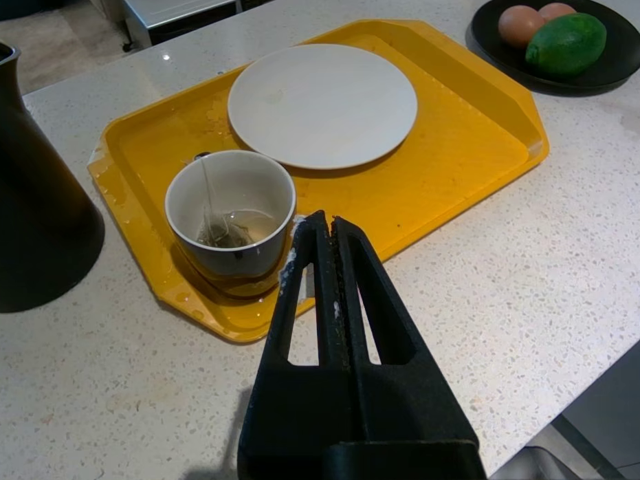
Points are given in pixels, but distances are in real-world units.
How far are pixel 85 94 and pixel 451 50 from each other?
0.429m

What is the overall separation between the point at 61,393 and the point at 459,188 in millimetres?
389

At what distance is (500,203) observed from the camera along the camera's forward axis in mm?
438

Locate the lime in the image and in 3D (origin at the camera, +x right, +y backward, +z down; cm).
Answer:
(566, 45), at (26.4, -50.0, -21.0)

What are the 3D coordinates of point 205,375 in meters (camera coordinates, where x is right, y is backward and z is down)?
(-0.086, -0.332, 0.102)

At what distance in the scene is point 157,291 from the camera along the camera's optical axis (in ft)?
1.117

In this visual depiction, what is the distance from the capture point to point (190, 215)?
1.082 ft

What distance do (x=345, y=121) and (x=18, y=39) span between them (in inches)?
84.12

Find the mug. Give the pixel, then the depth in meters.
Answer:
[229,200], 0.353 meters

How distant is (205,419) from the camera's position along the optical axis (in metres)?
0.315

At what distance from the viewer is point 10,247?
1.019 feet

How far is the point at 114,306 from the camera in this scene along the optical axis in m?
0.361

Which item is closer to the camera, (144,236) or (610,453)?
(144,236)

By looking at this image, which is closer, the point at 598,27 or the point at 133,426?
the point at 133,426

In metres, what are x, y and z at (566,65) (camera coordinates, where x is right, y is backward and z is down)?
(0.270, -0.508, -0.191)

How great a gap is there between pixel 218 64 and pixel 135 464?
0.444 metres

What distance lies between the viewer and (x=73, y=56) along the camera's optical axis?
1.888 m

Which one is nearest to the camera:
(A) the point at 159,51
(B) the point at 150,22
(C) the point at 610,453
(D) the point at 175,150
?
(D) the point at 175,150

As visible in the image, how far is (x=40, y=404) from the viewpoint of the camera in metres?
0.313
